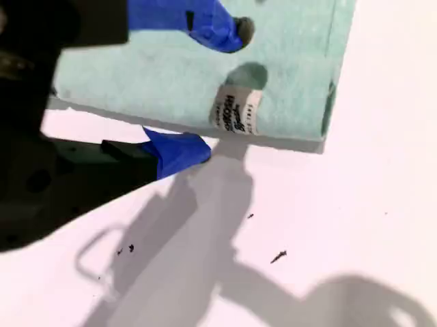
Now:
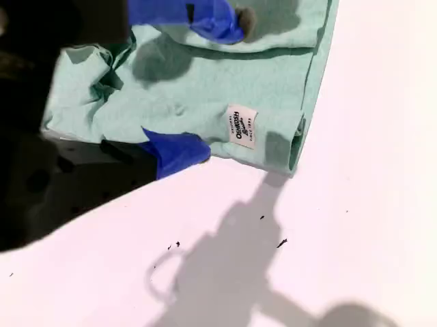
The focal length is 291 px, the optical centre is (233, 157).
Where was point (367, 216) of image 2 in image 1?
[405, 249]
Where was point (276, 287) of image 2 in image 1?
out of view
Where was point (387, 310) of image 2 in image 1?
out of view
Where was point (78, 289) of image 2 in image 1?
out of view
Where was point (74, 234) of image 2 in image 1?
out of view
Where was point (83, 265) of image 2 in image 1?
out of view
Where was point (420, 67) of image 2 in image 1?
out of view
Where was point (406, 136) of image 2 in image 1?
out of view
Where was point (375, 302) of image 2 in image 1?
out of view
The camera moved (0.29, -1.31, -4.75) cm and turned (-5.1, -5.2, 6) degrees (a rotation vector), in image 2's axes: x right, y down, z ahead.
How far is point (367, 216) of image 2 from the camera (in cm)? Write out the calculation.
In image 1: (405, 249)
Lens distortion: too large to triangulate
Estimated depth ≈ 14.0 cm
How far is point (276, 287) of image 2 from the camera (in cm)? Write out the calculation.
In image 1: out of view, so can't triangulate
Estimated depth ≈ 16.2 cm
